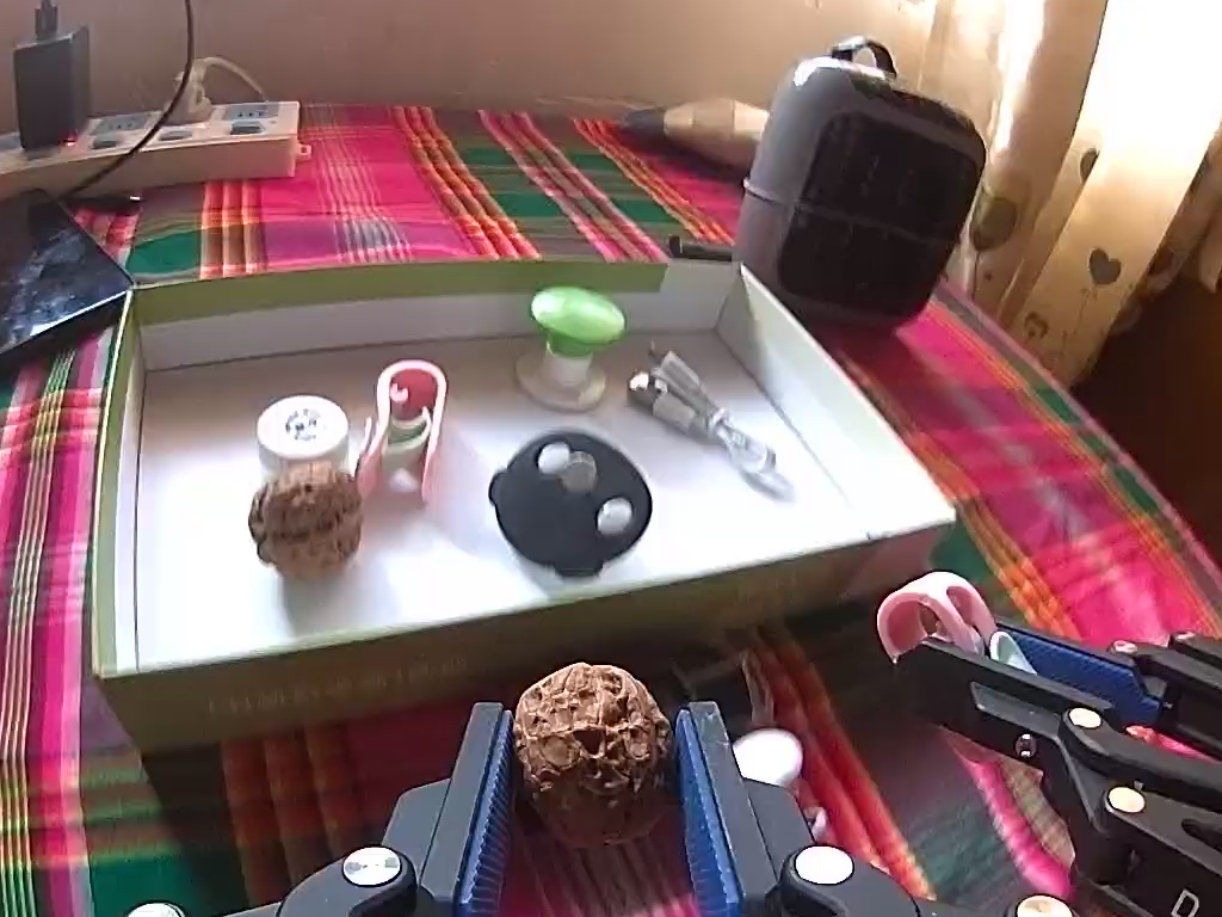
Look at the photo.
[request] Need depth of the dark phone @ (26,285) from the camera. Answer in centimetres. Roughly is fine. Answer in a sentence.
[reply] The dark phone @ (26,285) lies at roughly 23 centimetres from the camera.
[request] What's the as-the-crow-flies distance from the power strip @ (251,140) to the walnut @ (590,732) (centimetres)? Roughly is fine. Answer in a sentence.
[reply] The distance from the power strip @ (251,140) to the walnut @ (590,732) is 37 centimetres.
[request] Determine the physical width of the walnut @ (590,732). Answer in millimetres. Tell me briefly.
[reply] The estimated width of the walnut @ (590,732) is 23 millimetres.
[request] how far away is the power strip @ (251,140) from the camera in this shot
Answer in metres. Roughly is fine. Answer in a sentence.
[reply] The power strip @ (251,140) appears at a camera distance of 0.32 metres.
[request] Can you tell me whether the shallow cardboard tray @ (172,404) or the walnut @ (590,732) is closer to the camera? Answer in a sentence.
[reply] Of the two, the shallow cardboard tray @ (172,404) and the walnut @ (590,732), the one nearest the camera is the walnut.
